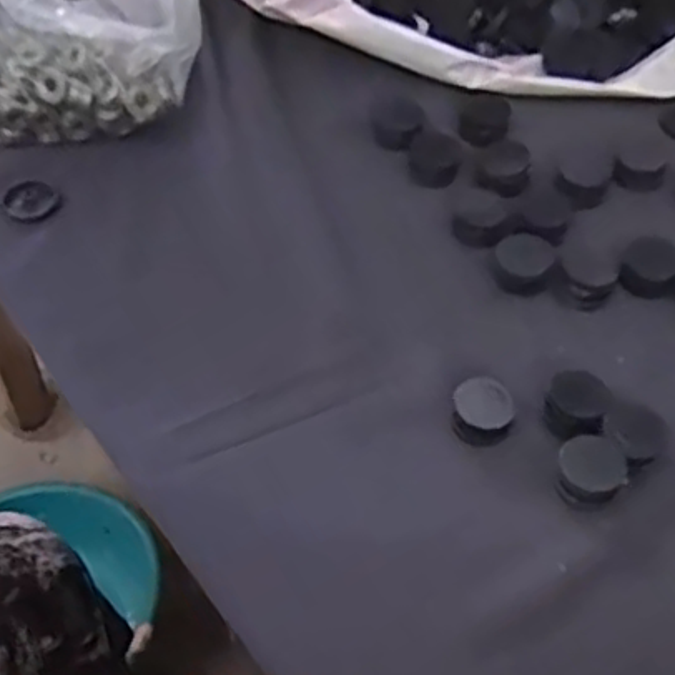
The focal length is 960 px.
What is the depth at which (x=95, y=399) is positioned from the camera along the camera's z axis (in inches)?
20.23

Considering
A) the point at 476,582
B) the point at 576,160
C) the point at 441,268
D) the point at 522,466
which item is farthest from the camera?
the point at 576,160

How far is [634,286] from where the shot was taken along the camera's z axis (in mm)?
580

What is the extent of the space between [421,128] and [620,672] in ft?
1.280

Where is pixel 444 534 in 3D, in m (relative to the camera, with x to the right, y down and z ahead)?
(0.054, 0.099, 0.472)

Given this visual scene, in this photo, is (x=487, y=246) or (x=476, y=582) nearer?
(x=476, y=582)

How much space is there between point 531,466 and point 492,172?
229mm

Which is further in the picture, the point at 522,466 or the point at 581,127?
the point at 581,127

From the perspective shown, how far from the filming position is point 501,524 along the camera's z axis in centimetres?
47.7

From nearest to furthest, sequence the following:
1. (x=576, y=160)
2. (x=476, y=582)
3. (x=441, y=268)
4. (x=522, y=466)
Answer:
(x=476, y=582), (x=522, y=466), (x=441, y=268), (x=576, y=160)

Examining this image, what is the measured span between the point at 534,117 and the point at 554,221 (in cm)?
11.5

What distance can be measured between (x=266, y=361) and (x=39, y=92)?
24.7cm

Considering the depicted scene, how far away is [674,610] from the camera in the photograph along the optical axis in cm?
45.0

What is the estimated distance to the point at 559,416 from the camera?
51.2 centimetres

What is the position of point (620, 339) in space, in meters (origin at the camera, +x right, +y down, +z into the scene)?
(0.165, 0.003, 0.564)

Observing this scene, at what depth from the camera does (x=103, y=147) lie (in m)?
0.658

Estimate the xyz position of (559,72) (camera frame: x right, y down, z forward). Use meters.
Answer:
(0.159, -0.187, 0.715)

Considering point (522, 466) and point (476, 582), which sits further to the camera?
point (522, 466)

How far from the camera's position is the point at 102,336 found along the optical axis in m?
0.542

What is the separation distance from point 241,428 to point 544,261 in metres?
0.218

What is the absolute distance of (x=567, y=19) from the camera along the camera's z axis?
74.1 cm

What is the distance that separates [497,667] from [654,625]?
0.265 ft

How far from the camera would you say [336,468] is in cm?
49.6
